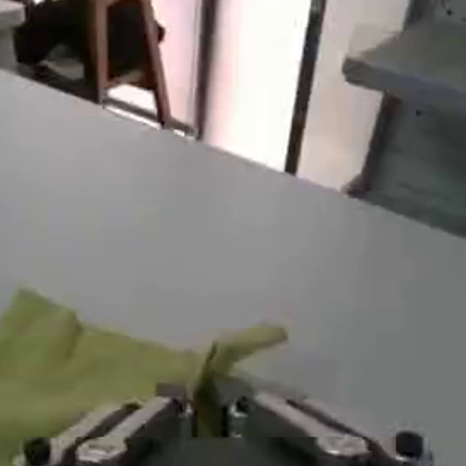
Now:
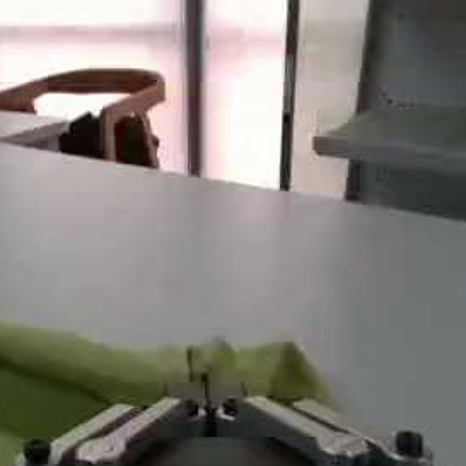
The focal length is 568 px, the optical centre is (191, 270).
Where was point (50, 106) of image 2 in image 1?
out of view
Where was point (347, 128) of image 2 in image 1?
[388, 49]
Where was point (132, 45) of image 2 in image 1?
out of view
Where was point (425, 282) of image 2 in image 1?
out of view
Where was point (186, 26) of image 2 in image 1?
out of view
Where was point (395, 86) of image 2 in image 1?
out of view
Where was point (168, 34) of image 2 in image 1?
out of view
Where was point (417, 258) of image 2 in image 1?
out of view
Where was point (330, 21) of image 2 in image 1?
out of view
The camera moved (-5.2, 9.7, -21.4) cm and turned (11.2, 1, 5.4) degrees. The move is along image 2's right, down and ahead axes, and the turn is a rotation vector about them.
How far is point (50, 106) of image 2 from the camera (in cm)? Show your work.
Match in image 1: out of view, so can't triangulate
Estimated depth ≈ 221.7 cm
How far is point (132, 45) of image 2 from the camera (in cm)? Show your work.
Match in image 1: out of view, so can't triangulate
Estimated depth ≈ 209.1 cm
